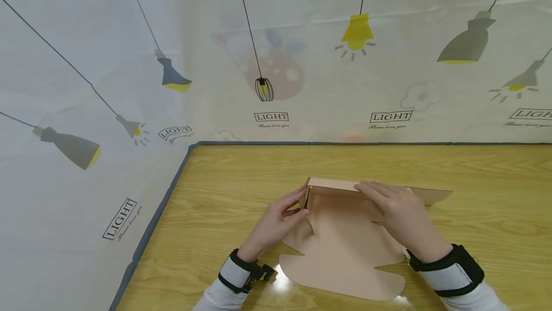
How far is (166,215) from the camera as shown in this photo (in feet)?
1.91

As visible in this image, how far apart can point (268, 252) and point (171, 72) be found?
1.582 feet

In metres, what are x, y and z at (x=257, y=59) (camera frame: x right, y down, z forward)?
(-0.038, -0.220, 0.448)

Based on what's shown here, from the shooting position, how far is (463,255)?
0.31 m

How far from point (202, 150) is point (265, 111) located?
11.00 inches

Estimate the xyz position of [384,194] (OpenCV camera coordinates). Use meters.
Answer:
(0.179, 0.070, 0.355)

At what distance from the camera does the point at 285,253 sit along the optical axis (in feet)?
1.54

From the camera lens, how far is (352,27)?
37.1 cm

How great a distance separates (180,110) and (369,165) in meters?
0.52

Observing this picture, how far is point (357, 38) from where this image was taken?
0.38m

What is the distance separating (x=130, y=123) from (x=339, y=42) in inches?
19.13

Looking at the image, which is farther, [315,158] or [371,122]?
[315,158]

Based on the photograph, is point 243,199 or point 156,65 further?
point 243,199

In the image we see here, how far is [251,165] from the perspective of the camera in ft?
2.10

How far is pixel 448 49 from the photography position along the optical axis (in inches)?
15.07

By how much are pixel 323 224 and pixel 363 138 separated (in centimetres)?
27.5

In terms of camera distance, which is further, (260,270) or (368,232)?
(368,232)

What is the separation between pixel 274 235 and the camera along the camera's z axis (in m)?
0.39

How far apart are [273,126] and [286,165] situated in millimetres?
129

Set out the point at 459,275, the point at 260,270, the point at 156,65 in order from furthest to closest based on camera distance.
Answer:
the point at 156,65
the point at 260,270
the point at 459,275

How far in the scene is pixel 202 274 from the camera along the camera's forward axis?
0.47 metres

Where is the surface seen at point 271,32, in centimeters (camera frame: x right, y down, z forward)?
(-0.7, -25.2, 40.0)

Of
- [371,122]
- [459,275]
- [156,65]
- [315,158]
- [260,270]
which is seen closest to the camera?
[459,275]
